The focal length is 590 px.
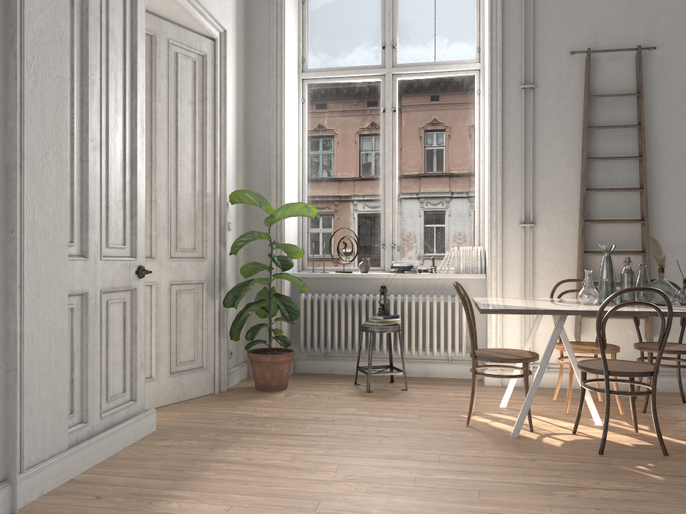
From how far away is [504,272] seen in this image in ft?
16.5

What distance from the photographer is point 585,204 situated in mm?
4810

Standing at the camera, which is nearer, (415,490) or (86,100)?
(415,490)

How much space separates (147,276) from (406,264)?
2313 millimetres

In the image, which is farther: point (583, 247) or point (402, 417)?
point (583, 247)

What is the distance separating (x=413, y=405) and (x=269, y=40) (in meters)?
3.44

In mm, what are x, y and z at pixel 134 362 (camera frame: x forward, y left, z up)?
(3552, 1244, -600)

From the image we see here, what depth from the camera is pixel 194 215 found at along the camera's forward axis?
4569mm

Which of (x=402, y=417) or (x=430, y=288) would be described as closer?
(x=402, y=417)

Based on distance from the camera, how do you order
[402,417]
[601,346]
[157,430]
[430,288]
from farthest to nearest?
1. [430,288]
2. [402,417]
3. [157,430]
4. [601,346]

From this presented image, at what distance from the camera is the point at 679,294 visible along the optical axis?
12.3 ft

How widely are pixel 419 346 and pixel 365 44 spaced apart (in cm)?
293

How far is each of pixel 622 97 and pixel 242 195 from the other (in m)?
3.21

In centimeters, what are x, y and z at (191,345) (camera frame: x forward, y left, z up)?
(454, 116, -64)

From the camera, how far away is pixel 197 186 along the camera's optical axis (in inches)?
181

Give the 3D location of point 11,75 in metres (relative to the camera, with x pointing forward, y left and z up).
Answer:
(2.47, 1.38, 0.78)

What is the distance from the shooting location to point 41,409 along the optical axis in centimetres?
269

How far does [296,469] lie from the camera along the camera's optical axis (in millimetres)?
2999

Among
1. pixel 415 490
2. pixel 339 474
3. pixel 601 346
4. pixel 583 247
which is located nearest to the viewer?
pixel 415 490

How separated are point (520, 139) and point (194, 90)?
2.69 meters

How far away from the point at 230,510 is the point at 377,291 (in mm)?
3188

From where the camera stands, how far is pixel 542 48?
4.97 m

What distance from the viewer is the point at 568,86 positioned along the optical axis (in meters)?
4.93
